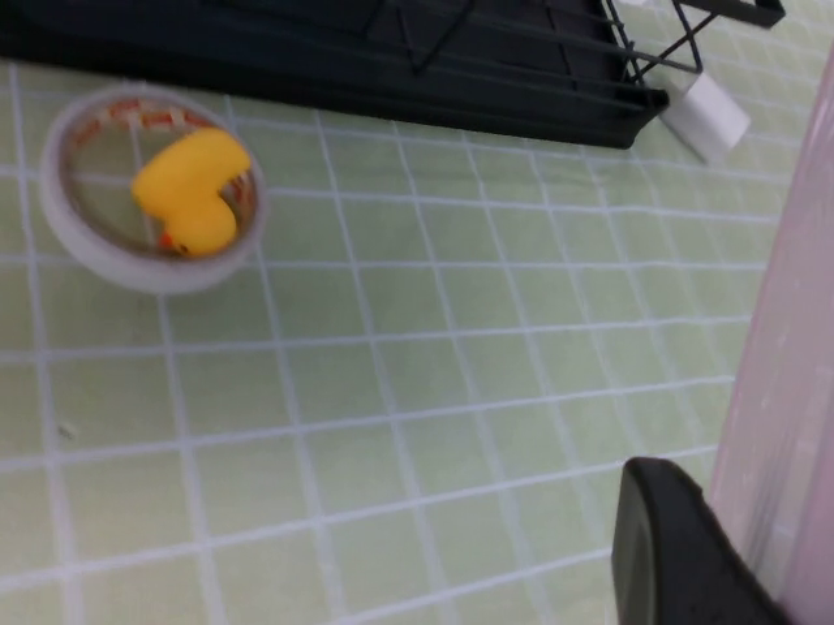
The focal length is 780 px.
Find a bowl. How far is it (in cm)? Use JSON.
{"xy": [78, 235], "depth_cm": 31.6}
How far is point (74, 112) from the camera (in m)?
0.340
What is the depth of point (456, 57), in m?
0.450
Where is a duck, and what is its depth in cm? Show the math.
Pixel: (189, 189)
Opposite edges: (167, 146), (235, 235)
Apparent size = √((235 - 167)² + (235 - 146)²) = 112 px
True size ≈ 4.6 cm
Depth = focal length · true size / apparent size = 780 · 4.6 / 112 = 32.0 cm
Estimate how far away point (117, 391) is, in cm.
31.2
